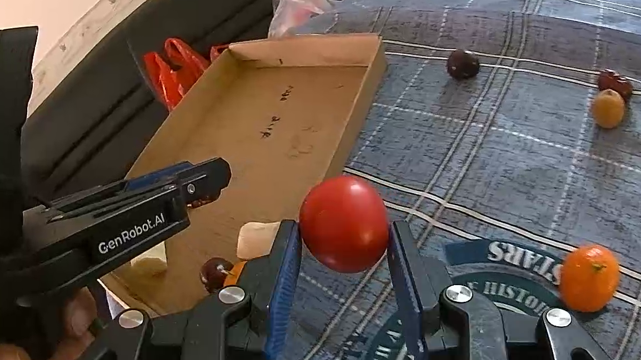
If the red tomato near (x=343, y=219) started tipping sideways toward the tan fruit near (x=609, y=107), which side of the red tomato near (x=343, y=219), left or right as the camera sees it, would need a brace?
Right
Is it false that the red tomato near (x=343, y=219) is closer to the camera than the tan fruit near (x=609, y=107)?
No
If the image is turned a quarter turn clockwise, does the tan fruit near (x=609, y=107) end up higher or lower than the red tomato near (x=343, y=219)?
Lower
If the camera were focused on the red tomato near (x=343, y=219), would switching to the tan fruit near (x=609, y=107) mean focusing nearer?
No
